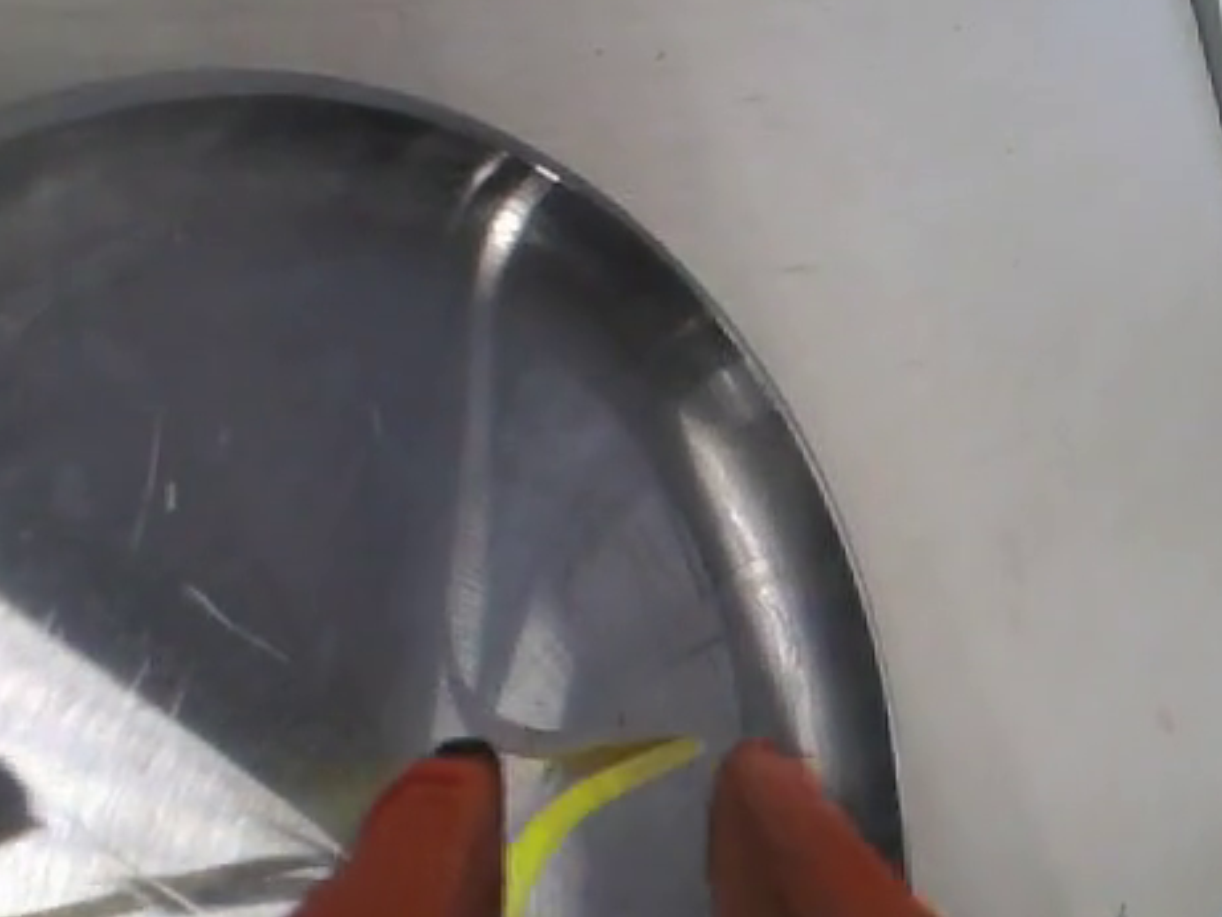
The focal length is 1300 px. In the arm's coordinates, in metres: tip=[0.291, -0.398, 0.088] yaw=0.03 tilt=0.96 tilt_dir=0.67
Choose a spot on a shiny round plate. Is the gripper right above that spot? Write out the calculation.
Shiny round plate: pixel (807, 576)
Where the gripper would land: (128, 788)
Offset right in the image ≈ 0.150 m
Offset up in the image ≈ 0.038 m
Image right, in the arm's axes = (cos(yaw), sin(yaw)) = (cos(0.03), sin(0.03)) = (1.000, 0.030)
Image up, in the arm's axes = (-sin(yaw), cos(yaw)) = (-0.030, 1.000)
Move = offset right * image right + offset up * image up = 0.150 * (1.000, 0.030) + 0.038 * (-0.030, 1.000) = (0.149, 0.042) m
Target = tip + move = (0.291, -0.398) + (0.149, 0.042) = (0.440, -0.356) m
Length of the move = sqrt(0.149^2 + 0.042^2) = 0.155 m
Lined up (within 0.02 m)? 0.155 >= 0.02, so no
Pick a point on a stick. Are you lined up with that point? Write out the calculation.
Stick: pixel (555, 825)
Where the gripper would land: (128, 788)
Offset right in the image ≈ 0.082 m
Offset up in the image ≈ -0.011 m
Image right, in the arm's axes = (cos(yaw), sin(yaw)) = (cos(0.03), sin(0.03)) = (1.000, 0.030)
Image up, in the arm's axes = (-sin(yaw), cos(yaw)) = (-0.030, 1.000)
Move = offset right * image right + offset up * image up = 0.082 * (1.000, 0.030) + (-0.011) * (-0.030, 1.000) = (0.082, -0.009) m
Target = tip + move = (0.291, -0.398) + (0.082, -0.009) = (0.373, -0.407) m
Length of the move = sqrt(0.082^2 + (-0.009)^2) = 0.082 m
Lined up (within 0.02 m)? 0.082 >= 0.02, so no
